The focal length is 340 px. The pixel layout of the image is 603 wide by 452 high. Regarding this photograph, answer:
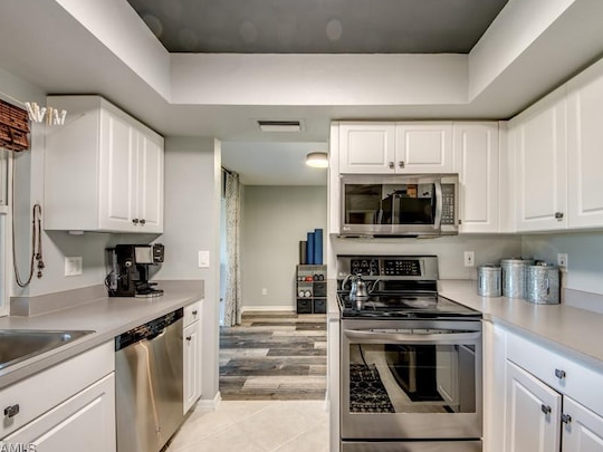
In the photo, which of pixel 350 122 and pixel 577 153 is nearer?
pixel 577 153

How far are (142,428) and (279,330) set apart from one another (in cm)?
304

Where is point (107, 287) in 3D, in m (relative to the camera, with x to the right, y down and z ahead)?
(-1.30, 0.41, 2.34)

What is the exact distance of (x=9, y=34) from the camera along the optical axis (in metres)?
1.35

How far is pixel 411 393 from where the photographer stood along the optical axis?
1.82 meters

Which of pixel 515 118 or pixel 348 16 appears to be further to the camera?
pixel 515 118

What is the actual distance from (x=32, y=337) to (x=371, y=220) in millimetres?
1816

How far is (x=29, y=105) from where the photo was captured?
1370 mm

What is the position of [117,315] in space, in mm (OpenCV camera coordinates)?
(-958, 467, 1813)

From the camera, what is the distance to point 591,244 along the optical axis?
1.78 m

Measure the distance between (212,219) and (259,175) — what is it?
285cm

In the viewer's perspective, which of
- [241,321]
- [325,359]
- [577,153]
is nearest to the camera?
[577,153]

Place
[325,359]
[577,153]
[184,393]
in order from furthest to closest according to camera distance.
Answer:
[325,359] → [184,393] → [577,153]

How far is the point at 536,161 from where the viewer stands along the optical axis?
188cm

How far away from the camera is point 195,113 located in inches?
84.4

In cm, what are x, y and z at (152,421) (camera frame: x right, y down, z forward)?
(-80, 106, 187)

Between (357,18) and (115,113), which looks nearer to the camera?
(357,18)

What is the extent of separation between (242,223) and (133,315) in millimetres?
4349

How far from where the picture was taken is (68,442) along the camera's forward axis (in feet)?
4.33

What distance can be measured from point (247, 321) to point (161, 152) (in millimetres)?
3473

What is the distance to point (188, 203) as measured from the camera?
2.62m

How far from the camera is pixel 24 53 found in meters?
1.50

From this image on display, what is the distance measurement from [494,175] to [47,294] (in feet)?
9.06
